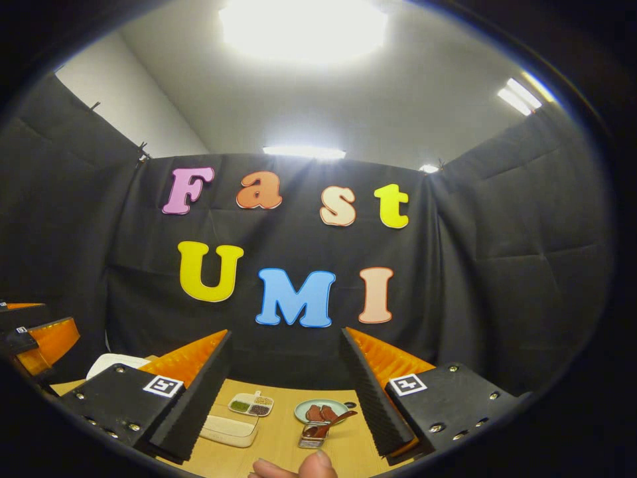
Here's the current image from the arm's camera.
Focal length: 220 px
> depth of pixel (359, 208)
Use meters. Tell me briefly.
The distance from the camera to pixel (359, 208) is 1.078 m.
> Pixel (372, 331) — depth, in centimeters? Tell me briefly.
Pixel (372, 331) lies at roughly 87.3 cm from the camera.
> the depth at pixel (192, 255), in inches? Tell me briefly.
From the lens, pixel (192, 255) is about 33.6 in away.
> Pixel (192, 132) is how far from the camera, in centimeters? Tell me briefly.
Along the camera's viewing axis, pixel (192, 132) is 229.8 cm out.
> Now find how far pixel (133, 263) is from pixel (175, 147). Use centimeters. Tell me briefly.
The distance of pixel (175, 147) from pixel (133, 263) is about 216.9 cm.
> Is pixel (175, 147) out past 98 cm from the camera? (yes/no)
yes
